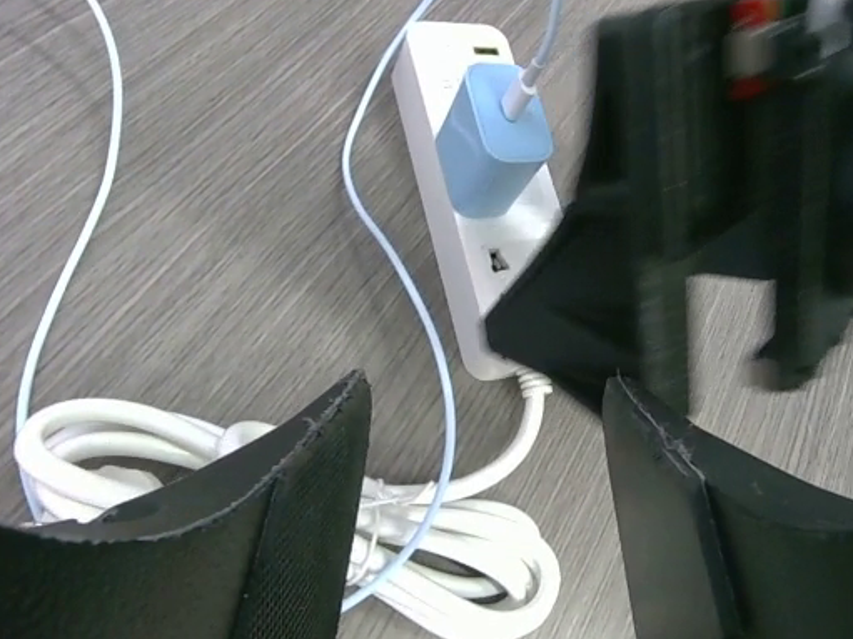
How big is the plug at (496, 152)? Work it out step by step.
Actual span ≈ 5.4 cm
Endpoints: (474, 63), (510, 206)
Span in pixels = √((510 − 474)² + (206 − 63)²) = 147 px
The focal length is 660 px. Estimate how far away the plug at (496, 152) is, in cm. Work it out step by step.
Distance from the camera = focal length × actual span / span in pixels = 660 × 5.4 / 147 = 24.2 cm
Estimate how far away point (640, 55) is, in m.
0.12
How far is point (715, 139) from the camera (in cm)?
13.7
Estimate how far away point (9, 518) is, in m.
0.20
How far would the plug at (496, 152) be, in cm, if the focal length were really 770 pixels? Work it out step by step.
Distance from the camera = focal length × actual span / span in pixels = 770 × 5.4 / 147 = 28.3 cm
